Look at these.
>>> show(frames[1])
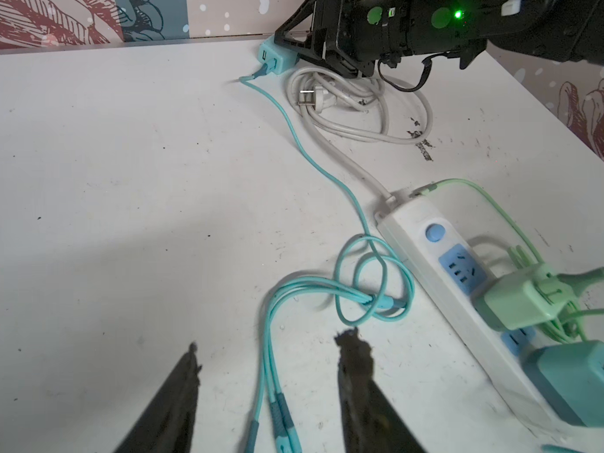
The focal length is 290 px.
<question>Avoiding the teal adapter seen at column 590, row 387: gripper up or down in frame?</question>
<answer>up</answer>
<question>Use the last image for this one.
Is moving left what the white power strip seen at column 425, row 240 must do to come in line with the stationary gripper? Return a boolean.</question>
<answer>true</answer>
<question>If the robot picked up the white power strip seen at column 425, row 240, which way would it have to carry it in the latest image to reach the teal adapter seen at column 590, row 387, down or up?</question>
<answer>down</answer>
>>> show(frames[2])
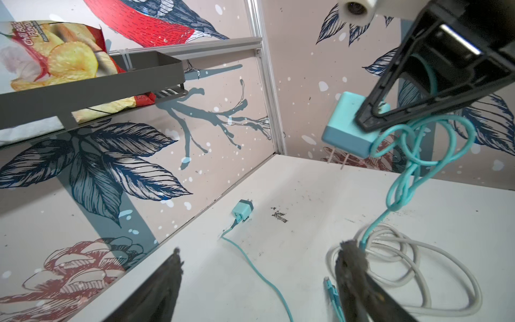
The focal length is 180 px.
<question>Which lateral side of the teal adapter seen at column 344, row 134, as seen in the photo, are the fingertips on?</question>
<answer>left</answer>
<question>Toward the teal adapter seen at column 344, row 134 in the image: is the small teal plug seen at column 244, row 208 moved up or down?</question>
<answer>up</answer>
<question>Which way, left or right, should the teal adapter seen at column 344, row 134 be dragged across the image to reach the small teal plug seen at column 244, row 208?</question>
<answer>left</answer>
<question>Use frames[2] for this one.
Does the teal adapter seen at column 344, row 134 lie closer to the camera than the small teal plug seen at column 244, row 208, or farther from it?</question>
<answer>closer</answer>
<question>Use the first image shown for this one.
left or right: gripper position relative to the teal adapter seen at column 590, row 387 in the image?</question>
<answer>left</answer>
